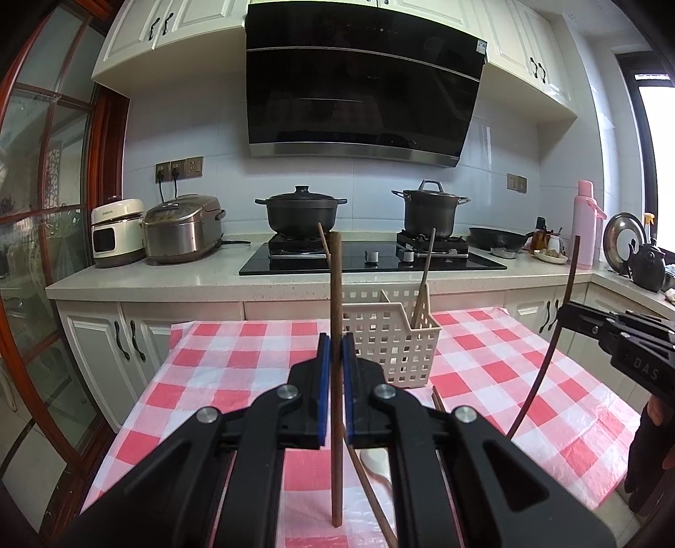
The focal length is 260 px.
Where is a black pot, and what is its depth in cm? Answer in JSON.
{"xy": [294, 213], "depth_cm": 73.9}
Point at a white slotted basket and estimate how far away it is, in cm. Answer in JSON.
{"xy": [376, 311], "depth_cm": 31.7}
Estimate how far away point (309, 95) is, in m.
0.768
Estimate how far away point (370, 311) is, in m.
0.317
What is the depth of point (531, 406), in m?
0.279
